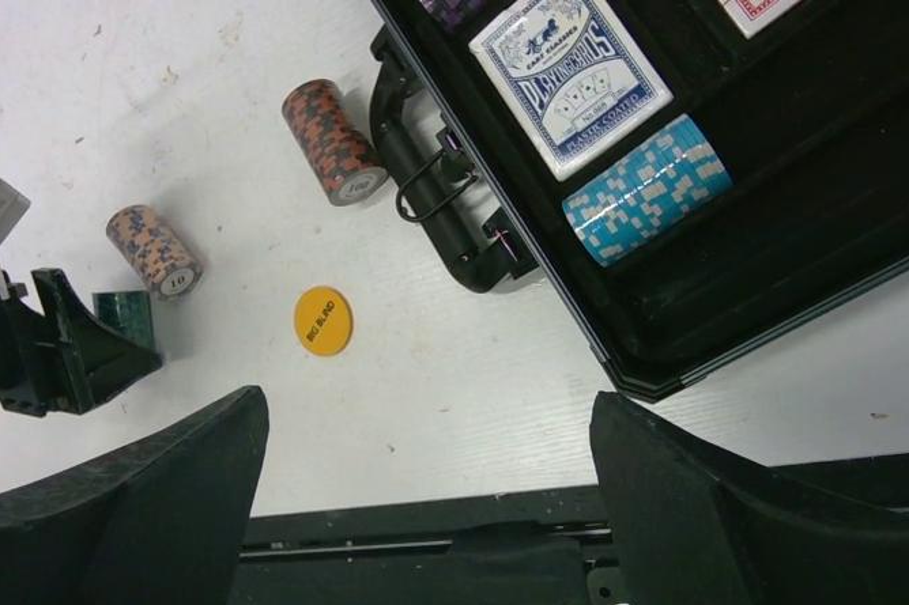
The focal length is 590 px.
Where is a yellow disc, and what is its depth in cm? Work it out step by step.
Position in the image: (321, 309)
Opposite edges: (323, 287), (323, 355)
Size in pixels = 355 - 287 = 68 px
Actual size ≈ 4.7 cm
Depth = focal length × actual size / size in pixels = 590 × 4.7 / 68 = 40.8 cm
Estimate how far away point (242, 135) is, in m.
0.43
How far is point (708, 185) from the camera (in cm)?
25.5
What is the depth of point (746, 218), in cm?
27.4
